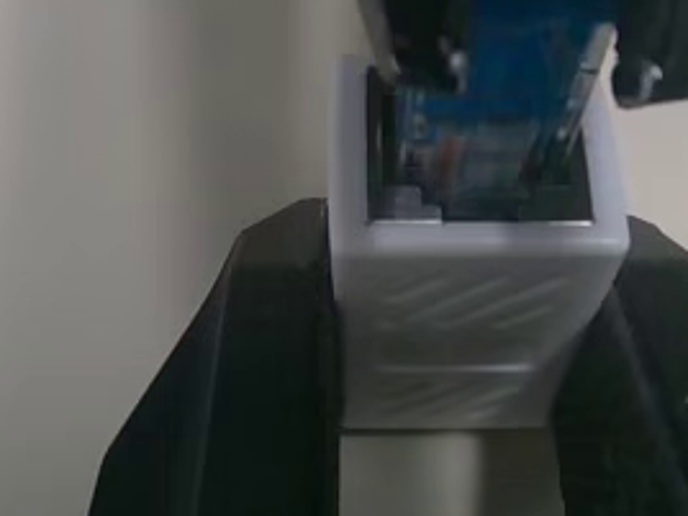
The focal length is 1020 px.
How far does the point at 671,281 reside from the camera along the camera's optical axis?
7.6 cm

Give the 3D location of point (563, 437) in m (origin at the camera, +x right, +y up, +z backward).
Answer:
(0.018, -0.015, -0.085)

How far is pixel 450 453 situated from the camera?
94 millimetres

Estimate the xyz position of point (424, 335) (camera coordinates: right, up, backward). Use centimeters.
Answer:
(0.6, -0.6, -7.9)

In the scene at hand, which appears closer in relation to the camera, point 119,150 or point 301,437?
point 301,437

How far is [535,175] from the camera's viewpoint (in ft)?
0.23

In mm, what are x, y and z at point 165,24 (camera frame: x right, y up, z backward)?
(-21, 27, -117)

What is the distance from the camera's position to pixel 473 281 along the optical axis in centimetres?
7.3

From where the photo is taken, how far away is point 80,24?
117 mm

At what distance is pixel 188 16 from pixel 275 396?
2.54 inches

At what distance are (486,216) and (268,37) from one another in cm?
5.3

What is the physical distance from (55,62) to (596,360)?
70 mm

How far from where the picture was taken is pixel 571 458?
0.08 m

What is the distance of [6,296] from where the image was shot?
0.334ft

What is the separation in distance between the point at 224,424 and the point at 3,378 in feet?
0.14

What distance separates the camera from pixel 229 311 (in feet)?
0.24

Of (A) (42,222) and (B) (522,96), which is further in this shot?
(A) (42,222)

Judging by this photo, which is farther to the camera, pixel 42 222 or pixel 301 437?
pixel 42 222

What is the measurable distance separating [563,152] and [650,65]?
12mm

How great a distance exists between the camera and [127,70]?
11.4 cm

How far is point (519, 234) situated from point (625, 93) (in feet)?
0.04
